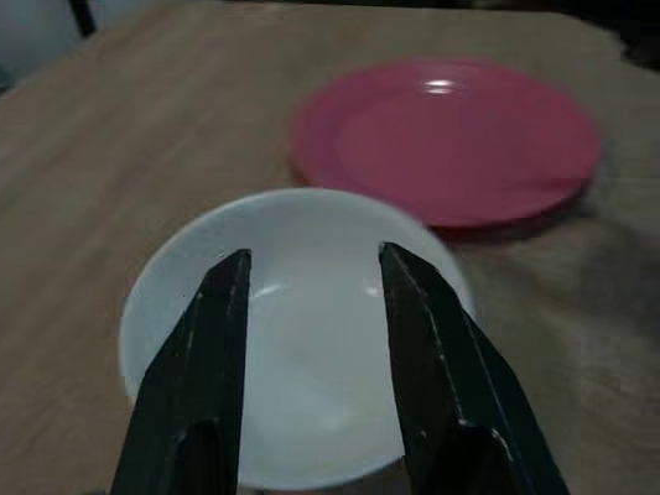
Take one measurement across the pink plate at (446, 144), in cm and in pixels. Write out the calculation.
Actual size ≈ 19.4 cm
Endpoints: (291, 144), (599, 144)
Apparent size = 599 - 291 = 308 px
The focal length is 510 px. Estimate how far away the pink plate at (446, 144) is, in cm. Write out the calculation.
Distance from the camera = focal length × actual size / apparent size = 510 × 19.4 / 308 = 32.1 cm
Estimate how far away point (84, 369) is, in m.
0.252
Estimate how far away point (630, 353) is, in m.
0.219
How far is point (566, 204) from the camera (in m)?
0.286
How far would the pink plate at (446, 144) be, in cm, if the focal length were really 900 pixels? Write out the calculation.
Distance from the camera = focal length × actual size / apparent size = 900 × 19.4 / 308 = 56.7 cm
